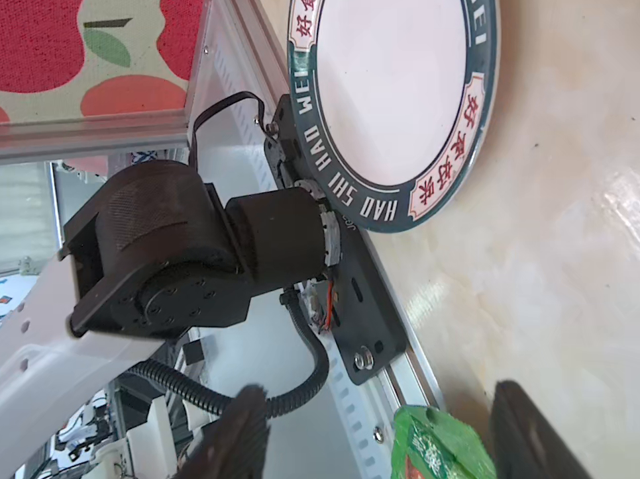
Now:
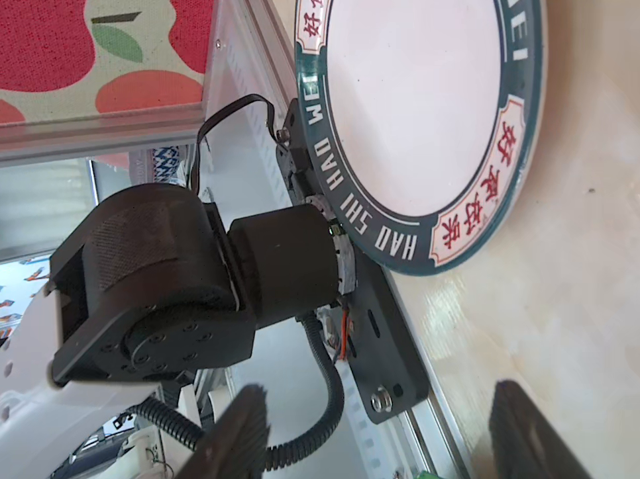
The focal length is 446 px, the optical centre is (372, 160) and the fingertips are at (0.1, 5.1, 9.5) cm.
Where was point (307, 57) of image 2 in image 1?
[299, 54]
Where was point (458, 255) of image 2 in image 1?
[433, 207]
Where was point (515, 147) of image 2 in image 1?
[477, 112]
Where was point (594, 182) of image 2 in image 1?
[538, 138]
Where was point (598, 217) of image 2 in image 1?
[541, 165]
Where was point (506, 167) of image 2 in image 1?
[470, 129]
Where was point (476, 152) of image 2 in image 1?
[447, 123]
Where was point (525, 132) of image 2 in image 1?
[485, 99]
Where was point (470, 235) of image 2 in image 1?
[442, 190]
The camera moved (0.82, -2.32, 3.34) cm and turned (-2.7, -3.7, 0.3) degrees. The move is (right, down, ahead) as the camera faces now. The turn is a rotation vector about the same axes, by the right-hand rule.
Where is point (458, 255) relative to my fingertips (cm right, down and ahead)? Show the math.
Same point in image 1: (433, 207)
Lens distortion: small
With the camera's turn undone = (433, 207) rotated by (2.7, 3.7, -0.3) degrees = (463, 186)
Disparity in y = 186 - 255 = -69 px
Pixels from centre = 186 - 160 = 26 px
Depth = (focal length * move down - pixels from centre * move ahead) / disparity = (446 * (-2.32) - 26 * 3.34) / (-69) = (-1034.72 - 86.84) / (-69) = -1121.56 / (-69) = 16.3 cm
Right of the camera: about 3.2 cm
Down from the camera: about 3.2 cm
From the fingertips = (right, down, depth) - fingertips = (3.2, 3.2, 16.3) - (0.1, 5.1, 9.5) = (3.1, -1.9, 6.8) cm
Is that point where the fingertips would close? no
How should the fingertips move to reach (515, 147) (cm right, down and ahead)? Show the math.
Same point in image 1: (477, 112)
Lens distortion: small
With the camera's turn undone = (477, 112) rotated by (2.7, 3.7, -0.3) degrees = (508, 89)
Disparity in y = 89 - 147 = -58 px
Pixels from centre = 89 - 160 = -71 px
Depth = (focal length * move down - pixels from centre * move ahead) / disparity = (446 * (-2.32) - (-71) * 3.34) / (-58) = (-1034.72 - (-237.14)) / (-58) = -797.58 / (-58) = 13.8 cm
Right of the camera = (x - centre x) * depth / focal length = (515 - 372) * 13.8 / 446 = 4.4 cm
Down from the camera = (y - centre y) * depth / focal length = (147 - 160) * 13.8 / 446 = -0.4 cm
From the fingertips = (right, down, depth) - fingertips = (4.4, -0.4, 13.8) - (0.1, 5.1, 9.5) = (4.3, -5.5, 4.3) cm
Is that point where the fingertips would close? no
